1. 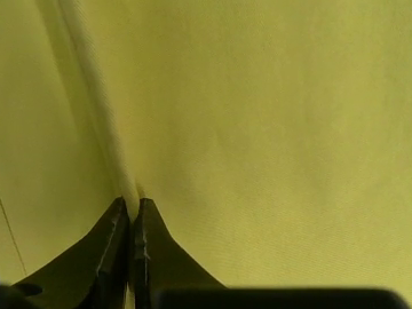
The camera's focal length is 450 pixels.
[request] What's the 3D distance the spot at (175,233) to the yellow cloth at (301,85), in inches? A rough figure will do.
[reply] About 3 inches
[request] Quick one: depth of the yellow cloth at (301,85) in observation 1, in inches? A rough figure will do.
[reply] About 6 inches
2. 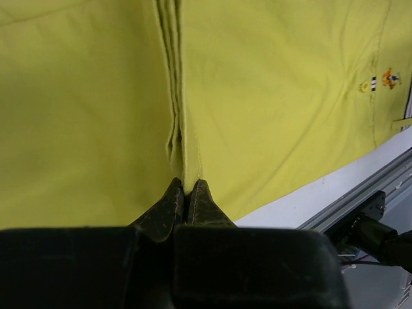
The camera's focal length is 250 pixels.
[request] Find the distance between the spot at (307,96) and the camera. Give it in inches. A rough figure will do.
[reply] About 12 inches
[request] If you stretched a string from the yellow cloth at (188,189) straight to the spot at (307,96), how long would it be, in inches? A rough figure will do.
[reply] About 10 inches
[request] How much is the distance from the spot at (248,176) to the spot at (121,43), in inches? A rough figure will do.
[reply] About 8 inches
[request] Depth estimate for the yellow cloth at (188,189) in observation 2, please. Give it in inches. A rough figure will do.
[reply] About 5 inches
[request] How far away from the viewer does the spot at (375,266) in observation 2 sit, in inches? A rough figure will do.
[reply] About 24 inches
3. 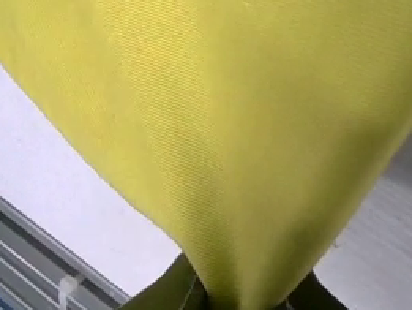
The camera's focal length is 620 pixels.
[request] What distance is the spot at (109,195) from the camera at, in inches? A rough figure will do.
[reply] About 10 inches
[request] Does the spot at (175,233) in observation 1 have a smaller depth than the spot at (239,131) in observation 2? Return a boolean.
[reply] True
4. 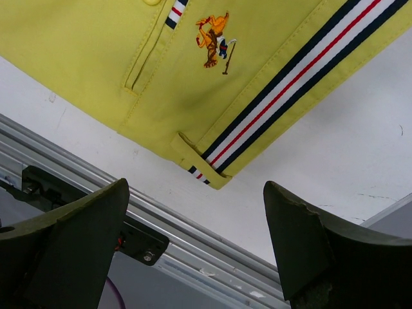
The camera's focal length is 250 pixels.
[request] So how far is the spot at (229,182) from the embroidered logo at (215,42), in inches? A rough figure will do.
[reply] About 5 inches
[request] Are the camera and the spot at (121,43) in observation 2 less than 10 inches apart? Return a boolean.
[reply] True
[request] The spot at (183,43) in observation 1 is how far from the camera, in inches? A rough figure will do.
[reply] About 5 inches
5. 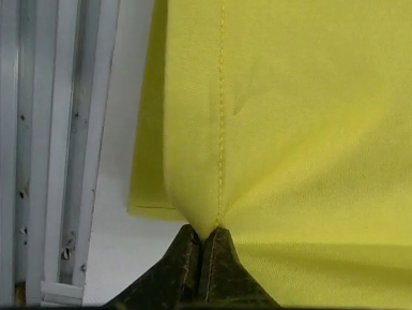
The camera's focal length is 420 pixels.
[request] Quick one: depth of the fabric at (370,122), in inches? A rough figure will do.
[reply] About 8 inches
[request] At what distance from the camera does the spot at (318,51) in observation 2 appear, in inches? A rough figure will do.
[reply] About 11 inches
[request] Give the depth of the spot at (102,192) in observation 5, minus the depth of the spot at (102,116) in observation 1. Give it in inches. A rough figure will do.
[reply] 3 inches
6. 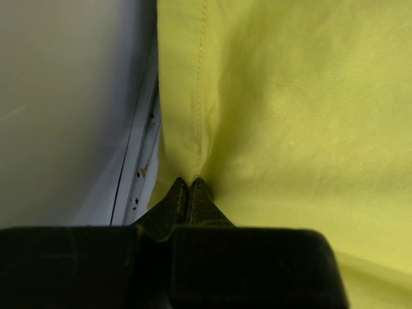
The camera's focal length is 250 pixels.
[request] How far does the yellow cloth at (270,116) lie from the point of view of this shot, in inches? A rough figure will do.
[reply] About 5 inches
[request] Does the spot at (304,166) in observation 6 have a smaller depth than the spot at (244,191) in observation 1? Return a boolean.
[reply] True
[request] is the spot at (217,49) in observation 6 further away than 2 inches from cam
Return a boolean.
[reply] True
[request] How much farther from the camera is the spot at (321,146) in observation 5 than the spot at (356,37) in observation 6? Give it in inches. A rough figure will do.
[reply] 4 inches
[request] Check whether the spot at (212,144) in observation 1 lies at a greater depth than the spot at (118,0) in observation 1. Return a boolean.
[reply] True
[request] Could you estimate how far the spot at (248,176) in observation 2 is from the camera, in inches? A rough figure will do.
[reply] About 12 inches
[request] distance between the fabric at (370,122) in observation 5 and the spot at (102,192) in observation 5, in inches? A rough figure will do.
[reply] About 6 inches
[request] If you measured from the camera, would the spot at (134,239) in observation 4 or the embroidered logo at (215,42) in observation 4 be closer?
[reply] The embroidered logo at (215,42) in observation 4
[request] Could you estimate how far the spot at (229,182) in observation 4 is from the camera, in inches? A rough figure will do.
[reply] About 10 inches
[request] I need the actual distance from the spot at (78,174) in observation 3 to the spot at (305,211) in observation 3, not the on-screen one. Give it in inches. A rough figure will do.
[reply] About 7 inches
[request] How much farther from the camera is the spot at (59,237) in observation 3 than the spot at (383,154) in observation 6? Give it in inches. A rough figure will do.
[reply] 7 inches
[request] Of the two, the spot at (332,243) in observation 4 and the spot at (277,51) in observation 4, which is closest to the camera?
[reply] The spot at (332,243) in observation 4
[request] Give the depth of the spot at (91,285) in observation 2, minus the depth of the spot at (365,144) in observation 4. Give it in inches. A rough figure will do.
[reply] -6 inches
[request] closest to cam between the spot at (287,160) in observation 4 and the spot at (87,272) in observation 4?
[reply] The spot at (87,272) in observation 4
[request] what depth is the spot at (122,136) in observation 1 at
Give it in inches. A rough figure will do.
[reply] About 6 inches
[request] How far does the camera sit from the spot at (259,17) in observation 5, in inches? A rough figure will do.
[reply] About 8 inches
